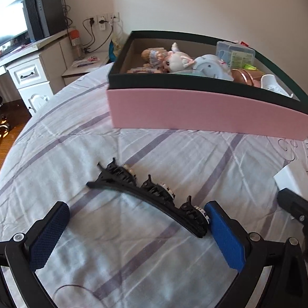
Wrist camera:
(1) distance point (46, 57) and point (201, 267)
(1) 109.4 cm (2) 59.7 cm (3) 200.3 cm
Solution: 1
(2) distance point (93, 122) and point (53, 207)
(1) 41.4 cm (2) 82.6 cm (3) 20.7 cm (4) 10.4 cm
Solution: 4
(3) distance point (12, 104) and point (110, 72)
(1) 225.3 cm (2) 158.8 cm
Solution: 1
(4) How far from the camera would you say point (234, 35) is?
(1) 95.6 cm (2) 57.4 cm
Solution: 1
